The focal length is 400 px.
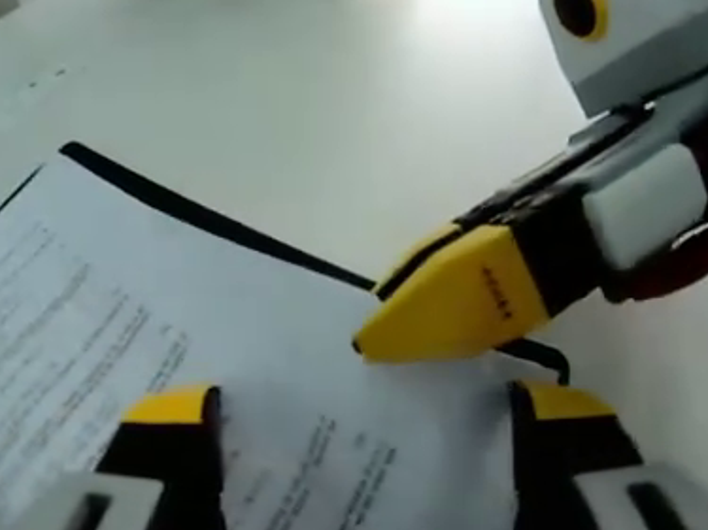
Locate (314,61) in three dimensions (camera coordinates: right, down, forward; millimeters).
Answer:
(-32, -155, 276)

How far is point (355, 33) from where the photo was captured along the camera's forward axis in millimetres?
311

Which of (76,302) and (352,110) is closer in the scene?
(76,302)

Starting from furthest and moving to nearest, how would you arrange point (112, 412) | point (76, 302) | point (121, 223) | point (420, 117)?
point (420, 117) > point (121, 223) > point (76, 302) > point (112, 412)

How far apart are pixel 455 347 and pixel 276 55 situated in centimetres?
27.5

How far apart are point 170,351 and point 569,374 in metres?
0.157

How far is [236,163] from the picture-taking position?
0.207 metres

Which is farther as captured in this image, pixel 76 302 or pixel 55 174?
pixel 55 174

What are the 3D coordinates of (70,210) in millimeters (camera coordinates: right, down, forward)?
(-155, -24, 176)

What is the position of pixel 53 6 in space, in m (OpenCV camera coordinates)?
(-0.546, -0.427, 0.438)

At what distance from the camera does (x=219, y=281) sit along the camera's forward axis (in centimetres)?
15.5

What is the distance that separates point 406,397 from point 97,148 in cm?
23.3

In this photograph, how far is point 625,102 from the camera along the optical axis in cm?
11.3

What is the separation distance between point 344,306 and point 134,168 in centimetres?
15.2

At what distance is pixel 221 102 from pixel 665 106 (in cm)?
24.8

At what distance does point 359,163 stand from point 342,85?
8.3 centimetres

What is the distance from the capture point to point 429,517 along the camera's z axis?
0.341 ft

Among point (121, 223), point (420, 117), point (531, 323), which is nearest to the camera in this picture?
point (531, 323)

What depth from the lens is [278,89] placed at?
0.823 ft

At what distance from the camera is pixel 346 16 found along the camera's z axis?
33.7 cm

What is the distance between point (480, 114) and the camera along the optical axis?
24.4 centimetres

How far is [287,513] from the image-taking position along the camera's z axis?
0.106 metres

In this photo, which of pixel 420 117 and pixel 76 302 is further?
pixel 420 117
